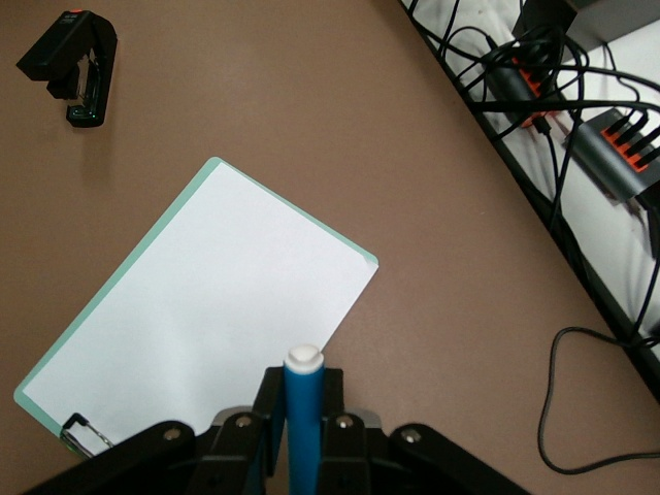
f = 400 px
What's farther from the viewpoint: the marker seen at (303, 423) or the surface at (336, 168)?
Farther: the surface at (336, 168)
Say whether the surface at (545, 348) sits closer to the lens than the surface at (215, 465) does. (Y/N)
N
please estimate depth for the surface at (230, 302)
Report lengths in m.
It's about 0.399 meters away.
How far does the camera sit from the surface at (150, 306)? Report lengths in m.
Approximately 0.399 meters.
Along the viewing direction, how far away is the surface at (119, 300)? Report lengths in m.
Depth: 0.402 meters.
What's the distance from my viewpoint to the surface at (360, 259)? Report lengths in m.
0.410 meters from the camera.
